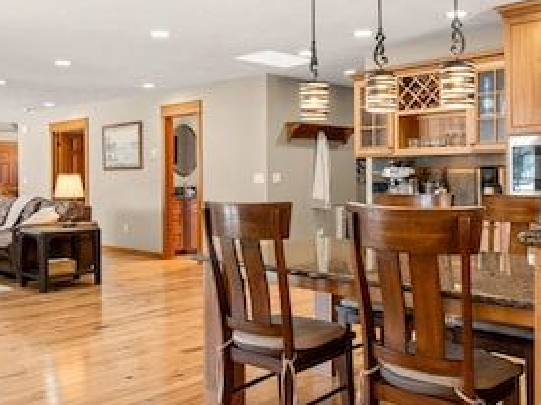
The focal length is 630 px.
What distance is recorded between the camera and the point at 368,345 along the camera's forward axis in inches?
86.5

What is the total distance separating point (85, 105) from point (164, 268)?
3.62 m

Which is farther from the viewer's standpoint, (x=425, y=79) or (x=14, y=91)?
(x=14, y=91)

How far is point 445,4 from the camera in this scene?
13.8 feet

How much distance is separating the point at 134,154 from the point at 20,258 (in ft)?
9.10

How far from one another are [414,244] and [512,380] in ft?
2.16

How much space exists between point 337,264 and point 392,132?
3281 mm

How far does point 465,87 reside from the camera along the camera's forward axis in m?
2.76

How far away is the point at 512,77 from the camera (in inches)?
170

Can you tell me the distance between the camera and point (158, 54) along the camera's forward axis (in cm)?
582

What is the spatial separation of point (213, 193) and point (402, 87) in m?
3.12

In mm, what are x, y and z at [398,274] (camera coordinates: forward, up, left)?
(2053, -227, -415)

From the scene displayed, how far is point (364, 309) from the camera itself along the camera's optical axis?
7.14 ft

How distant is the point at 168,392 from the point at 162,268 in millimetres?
4246

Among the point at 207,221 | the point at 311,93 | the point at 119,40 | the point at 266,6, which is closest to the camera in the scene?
the point at 207,221

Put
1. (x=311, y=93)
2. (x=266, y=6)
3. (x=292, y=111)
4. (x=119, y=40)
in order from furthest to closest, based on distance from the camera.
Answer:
1. (x=292, y=111)
2. (x=119, y=40)
3. (x=266, y=6)
4. (x=311, y=93)

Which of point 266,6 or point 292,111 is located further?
point 292,111

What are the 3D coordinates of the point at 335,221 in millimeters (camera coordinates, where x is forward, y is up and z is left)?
(7724, -212, -800)

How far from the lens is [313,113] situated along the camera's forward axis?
3393mm

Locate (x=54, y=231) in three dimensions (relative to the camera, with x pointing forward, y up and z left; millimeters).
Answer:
(6200, -258, 2080)

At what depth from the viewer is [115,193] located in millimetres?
9309

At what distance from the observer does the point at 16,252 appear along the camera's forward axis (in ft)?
21.4

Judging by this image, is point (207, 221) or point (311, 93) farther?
point (311, 93)
